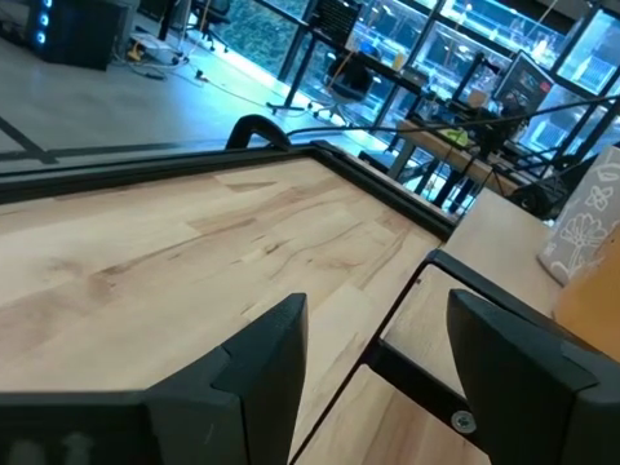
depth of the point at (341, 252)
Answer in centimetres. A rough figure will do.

51 cm.

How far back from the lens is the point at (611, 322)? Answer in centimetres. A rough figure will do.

18 cm.

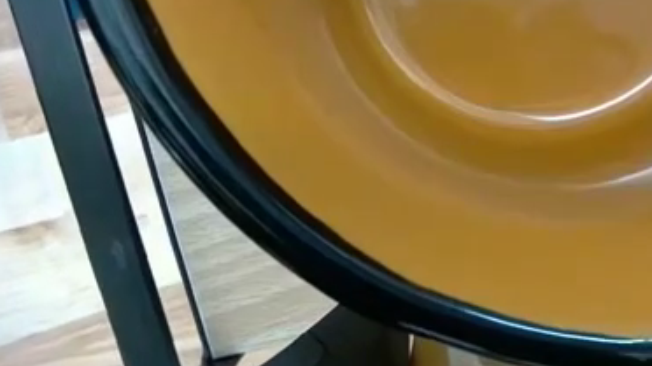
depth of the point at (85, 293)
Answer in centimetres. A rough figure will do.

30 cm.

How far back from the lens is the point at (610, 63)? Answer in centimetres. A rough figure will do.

11 cm.

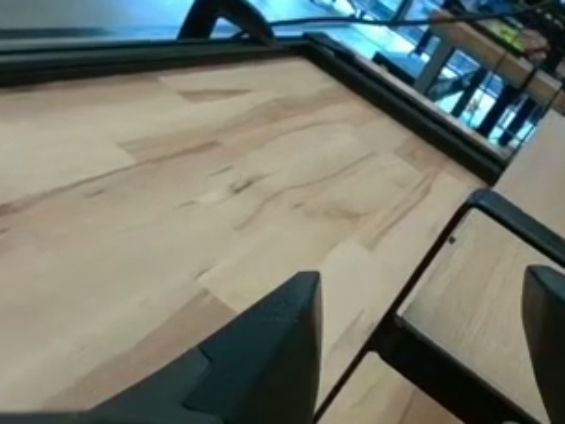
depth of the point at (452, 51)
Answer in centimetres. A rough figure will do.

194 cm.

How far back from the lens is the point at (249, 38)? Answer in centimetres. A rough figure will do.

69 cm.

